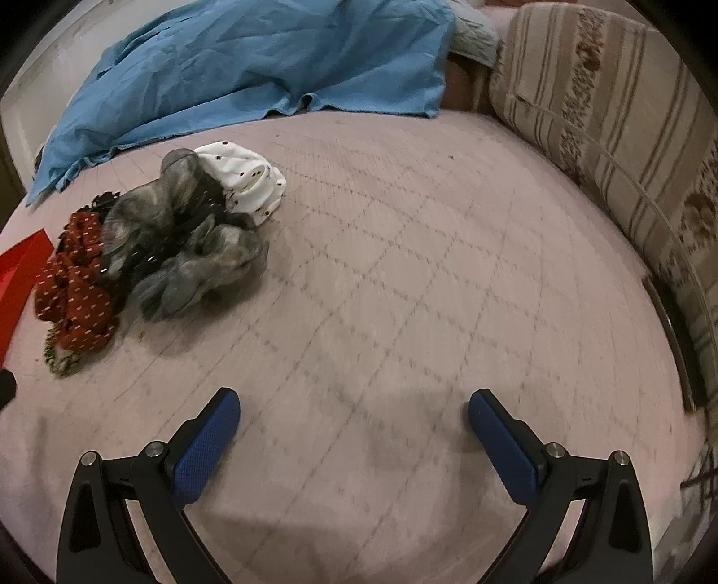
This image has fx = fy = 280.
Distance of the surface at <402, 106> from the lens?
37 cm
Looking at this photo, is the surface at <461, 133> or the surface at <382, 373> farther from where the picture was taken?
the surface at <461, 133>
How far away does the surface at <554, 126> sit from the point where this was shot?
29 cm
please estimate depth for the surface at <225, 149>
14 cm
